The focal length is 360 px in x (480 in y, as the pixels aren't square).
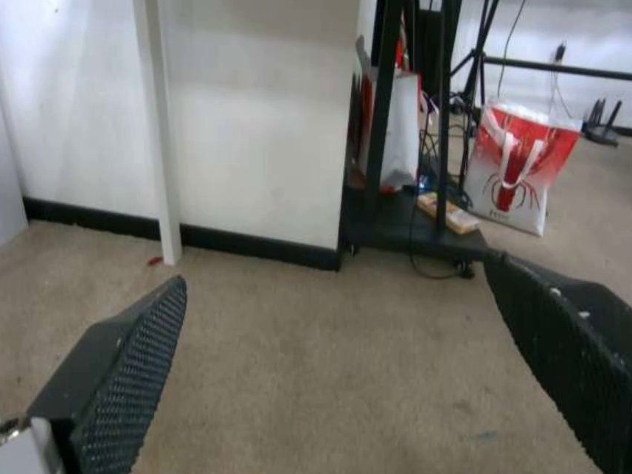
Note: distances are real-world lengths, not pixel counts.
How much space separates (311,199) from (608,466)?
84.0cm

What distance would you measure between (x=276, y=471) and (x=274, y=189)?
51.0 centimetres

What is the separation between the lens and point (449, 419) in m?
0.64

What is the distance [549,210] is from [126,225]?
153.7cm

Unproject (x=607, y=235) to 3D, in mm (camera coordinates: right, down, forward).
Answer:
(1071, -4, 1351)

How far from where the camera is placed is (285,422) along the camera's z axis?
60.5 cm

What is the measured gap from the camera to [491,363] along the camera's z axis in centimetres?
76.4

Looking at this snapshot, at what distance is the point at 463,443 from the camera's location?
61.0 cm

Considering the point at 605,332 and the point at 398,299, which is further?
the point at 398,299

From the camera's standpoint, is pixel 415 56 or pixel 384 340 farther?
pixel 415 56

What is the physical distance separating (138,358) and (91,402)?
1.6cm

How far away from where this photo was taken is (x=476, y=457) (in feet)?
1.95

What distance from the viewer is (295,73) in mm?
804

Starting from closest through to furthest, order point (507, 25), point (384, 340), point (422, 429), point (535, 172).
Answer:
point (422, 429), point (384, 340), point (535, 172), point (507, 25)

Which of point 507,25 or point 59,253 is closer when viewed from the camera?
point 59,253

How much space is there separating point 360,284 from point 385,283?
0.221 ft

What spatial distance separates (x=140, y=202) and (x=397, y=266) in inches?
28.24

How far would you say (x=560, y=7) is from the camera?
2.48m

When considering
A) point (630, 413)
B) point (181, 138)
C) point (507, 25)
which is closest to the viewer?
point (630, 413)

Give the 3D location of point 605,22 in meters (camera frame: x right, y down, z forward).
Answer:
(1.942, -1.083, 2.489)

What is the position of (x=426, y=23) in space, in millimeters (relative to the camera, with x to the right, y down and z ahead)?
(764, -1106, 2519)

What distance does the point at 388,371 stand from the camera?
0.71m

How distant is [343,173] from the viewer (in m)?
0.87
